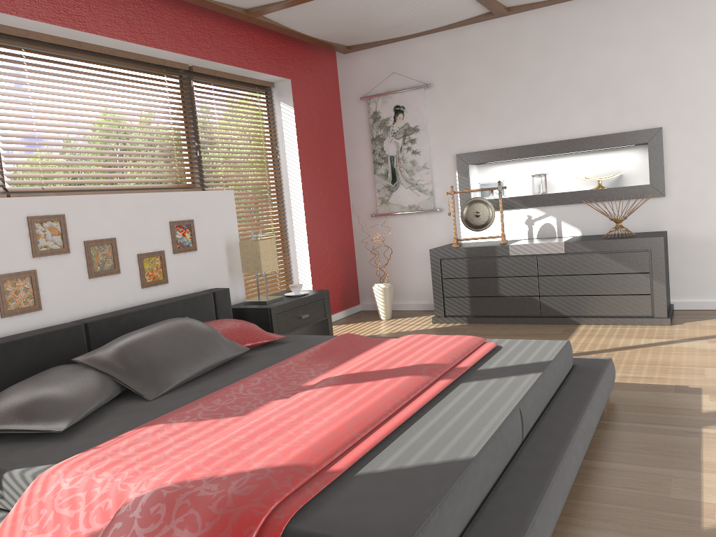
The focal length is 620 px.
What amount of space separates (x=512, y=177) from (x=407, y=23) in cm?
162

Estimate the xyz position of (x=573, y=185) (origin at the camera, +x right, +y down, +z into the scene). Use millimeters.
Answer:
(1802, -692, 5179)

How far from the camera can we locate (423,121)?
546 cm

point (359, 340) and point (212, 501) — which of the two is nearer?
point (212, 501)

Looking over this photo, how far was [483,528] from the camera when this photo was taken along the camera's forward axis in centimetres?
152

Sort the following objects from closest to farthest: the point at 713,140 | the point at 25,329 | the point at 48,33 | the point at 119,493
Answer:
the point at 119,493, the point at 25,329, the point at 48,33, the point at 713,140

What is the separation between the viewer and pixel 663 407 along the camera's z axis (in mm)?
2726

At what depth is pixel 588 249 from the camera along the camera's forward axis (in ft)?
14.5

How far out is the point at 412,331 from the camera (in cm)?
482

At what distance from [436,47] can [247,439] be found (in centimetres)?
438

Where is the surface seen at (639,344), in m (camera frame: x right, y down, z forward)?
(1.73, 0.47, 3.81)

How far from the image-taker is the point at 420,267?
5.67 m

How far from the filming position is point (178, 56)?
13.5 ft

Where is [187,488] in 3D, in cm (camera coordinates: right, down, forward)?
(-42, 54, 153)

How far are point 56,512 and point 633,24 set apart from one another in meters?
4.77

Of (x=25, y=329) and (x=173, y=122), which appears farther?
(x=173, y=122)

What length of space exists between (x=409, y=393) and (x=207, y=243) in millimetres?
2334

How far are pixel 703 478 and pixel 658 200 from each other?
121 inches

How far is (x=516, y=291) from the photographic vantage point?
4705 mm

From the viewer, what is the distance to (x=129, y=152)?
390 centimetres

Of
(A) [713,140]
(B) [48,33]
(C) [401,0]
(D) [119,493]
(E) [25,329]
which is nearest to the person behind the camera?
(D) [119,493]

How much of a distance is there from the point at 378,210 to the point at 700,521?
14.0 feet
